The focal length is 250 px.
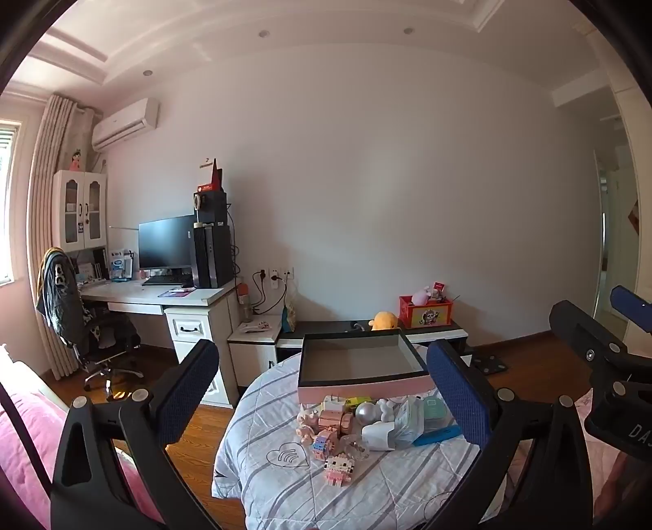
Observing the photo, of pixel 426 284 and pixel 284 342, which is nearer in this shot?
pixel 284 342

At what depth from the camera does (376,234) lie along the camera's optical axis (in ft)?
5.417

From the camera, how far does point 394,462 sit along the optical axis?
299 mm

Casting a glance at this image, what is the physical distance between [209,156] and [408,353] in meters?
1.803

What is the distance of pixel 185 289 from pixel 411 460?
1.475 meters

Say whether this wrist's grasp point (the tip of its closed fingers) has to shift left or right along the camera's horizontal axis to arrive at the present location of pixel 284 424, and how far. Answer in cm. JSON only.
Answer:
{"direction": "left", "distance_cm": 6.9}

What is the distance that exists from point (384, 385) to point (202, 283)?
125.7 cm

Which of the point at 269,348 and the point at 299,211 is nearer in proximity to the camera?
the point at 269,348

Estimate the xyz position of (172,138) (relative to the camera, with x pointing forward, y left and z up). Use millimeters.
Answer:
(1591, 1208, 1059)

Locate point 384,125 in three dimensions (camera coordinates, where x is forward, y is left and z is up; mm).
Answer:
(1537, -448, 1012)

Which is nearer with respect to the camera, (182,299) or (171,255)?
(182,299)

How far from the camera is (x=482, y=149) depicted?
151.9 centimetres

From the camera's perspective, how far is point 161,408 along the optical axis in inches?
2.47

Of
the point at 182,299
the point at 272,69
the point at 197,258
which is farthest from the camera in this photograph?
the point at 272,69

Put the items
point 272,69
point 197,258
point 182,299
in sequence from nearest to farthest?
point 182,299 → point 197,258 → point 272,69

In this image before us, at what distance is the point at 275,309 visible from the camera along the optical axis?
1.722 m

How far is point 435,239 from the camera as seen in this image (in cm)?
164.0

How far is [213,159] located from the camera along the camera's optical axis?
1.369 meters

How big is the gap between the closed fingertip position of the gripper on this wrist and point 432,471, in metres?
0.351

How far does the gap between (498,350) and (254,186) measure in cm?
241.5

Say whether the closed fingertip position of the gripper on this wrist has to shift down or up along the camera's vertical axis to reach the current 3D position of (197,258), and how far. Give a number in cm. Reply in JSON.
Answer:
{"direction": "up", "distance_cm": 9.3}

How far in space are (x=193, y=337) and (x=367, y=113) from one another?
184.0 cm

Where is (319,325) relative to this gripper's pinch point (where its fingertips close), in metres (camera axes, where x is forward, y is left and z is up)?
(1.530, 0.011, -0.350)

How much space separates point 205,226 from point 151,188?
2.912 feet

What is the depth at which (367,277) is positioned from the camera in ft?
5.559

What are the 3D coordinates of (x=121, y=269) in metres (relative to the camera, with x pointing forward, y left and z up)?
(1.717, 1.776, -0.006)

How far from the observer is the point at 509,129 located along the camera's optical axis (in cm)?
146.4
